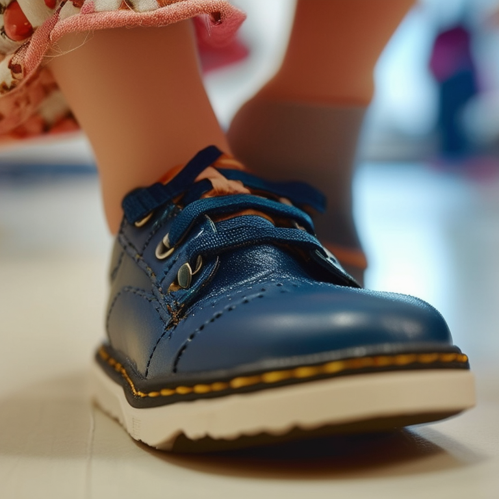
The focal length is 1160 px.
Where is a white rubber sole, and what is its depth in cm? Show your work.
Position in the image: (288, 405)
Edges: (110, 415), (474, 392)
Apparent span = √((474 - 110)² + (415 - 392)²) = 365 px
True span ≈ 8.4 cm
Depth = focal length · true span / apparent span = 1160 · 8.4 / 365 = 26.7 cm
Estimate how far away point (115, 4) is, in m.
0.313
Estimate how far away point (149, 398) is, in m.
0.301
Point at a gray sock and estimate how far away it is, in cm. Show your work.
Position in the image: (307, 160)
Edges: (261, 97), (364, 266)
Apparent span = √((364 - 261)² + (266 - 97)²) = 198 px
True span ≈ 6.8 cm
Depth = focal length · true span / apparent span = 1160 · 6.8 / 198 = 39.8 cm
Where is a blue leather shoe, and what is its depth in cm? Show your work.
Position in the image: (257, 325)
Edges: (110, 275), (472, 398)
Apparent span = √((472 - 110)² + (398 - 275)²) = 382 px
True span ≈ 9.5 cm
Depth = focal length · true span / apparent span = 1160 · 9.5 / 382 = 28.8 cm
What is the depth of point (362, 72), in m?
0.402
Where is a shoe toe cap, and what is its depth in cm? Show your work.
Position in the image: (303, 327)
Edges: (177, 334), (438, 314)
Apparent span = √((438 - 177)² + (334 - 314)²) = 262 px
True span ≈ 6.3 cm
Depth = focal length · true span / apparent span = 1160 · 6.3 / 262 = 27.9 cm
